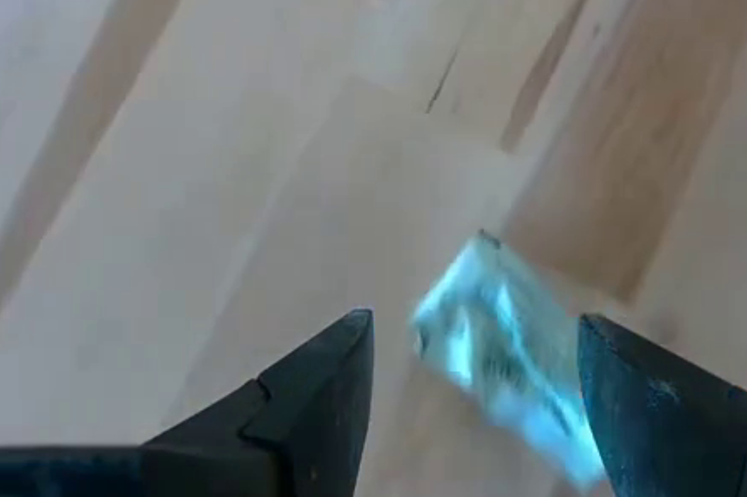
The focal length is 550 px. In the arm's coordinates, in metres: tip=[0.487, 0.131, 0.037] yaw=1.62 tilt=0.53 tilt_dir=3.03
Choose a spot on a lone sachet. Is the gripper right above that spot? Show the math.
Lone sachet: pixel (506, 358)
Spot straight below the gripper: (468, 342)
Gap right in the image ≈ 0.009 m
Gap up in the image ≈ -0.004 m
Image right, in the arm's axes = (cos(yaw), sin(yaw)) = (cos(1.62), sin(1.62)) = (-0.049, 0.999)
Image up, in the arm's axes = (-sin(yaw), cos(yaw)) = (-0.999, -0.049)
Move = gap right · image right + gap up · image up = 0.009 · (-0.049, 0.999) + (-0.004) · (-0.999, -0.049) = (0.004, 0.009) m
Target = tip + move = (0.487, 0.131) + (0.004, 0.009) = (0.491, 0.140) m
Length of the move = √(0.004² + 0.009²) = 0.010 m
Lined up (within 0.02 m)? 0.010 < 0.02, so yes
